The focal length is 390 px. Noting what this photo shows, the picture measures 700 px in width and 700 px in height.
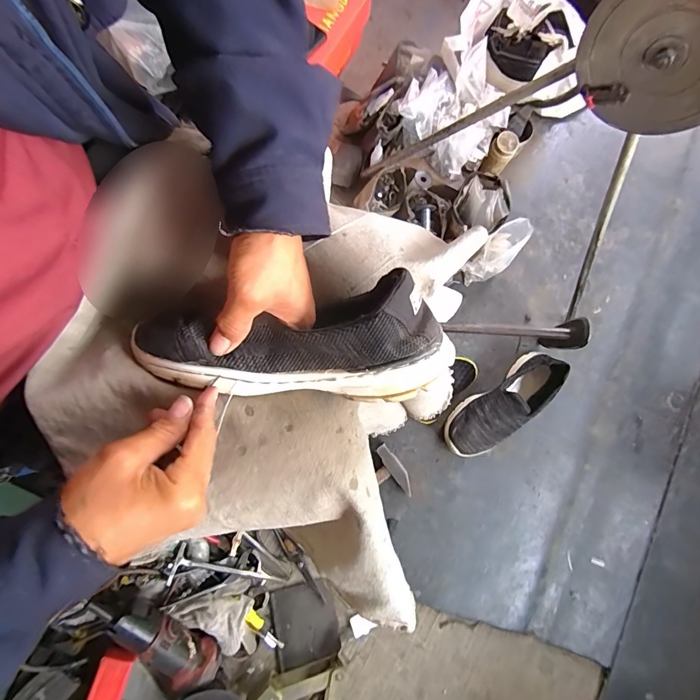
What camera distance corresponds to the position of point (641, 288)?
79.2cm

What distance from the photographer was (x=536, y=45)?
0.694 m

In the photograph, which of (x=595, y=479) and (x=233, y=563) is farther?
(x=595, y=479)

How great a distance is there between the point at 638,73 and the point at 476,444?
0.551 meters

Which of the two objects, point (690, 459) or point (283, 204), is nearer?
point (283, 204)

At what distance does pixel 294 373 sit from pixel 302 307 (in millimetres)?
56

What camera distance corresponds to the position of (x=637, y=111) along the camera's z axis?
16.86 inches

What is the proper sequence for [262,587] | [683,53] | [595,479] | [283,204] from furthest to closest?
[595,479]
[262,587]
[683,53]
[283,204]

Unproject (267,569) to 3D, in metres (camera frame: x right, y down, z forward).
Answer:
(-0.146, 0.389, 0.686)

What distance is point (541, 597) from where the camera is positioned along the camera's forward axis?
0.713 m

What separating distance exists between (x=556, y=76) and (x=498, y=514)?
0.691m

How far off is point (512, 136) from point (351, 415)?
2.169 feet

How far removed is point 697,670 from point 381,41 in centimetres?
131.6

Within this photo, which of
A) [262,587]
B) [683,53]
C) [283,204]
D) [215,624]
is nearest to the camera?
[283,204]

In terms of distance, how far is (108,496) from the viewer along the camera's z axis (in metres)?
0.236

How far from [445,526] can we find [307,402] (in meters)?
0.538

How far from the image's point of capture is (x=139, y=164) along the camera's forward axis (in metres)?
0.301

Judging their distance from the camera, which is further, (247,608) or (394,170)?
(394,170)

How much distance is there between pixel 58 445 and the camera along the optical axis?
0.303 m

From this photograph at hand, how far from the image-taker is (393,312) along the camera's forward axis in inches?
10.89

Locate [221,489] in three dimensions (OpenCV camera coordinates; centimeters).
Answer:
(-10.5, 11.3, 31.4)

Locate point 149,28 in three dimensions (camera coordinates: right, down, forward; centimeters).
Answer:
(-32.0, -51.3, 61.8)

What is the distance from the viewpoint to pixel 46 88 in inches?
8.70
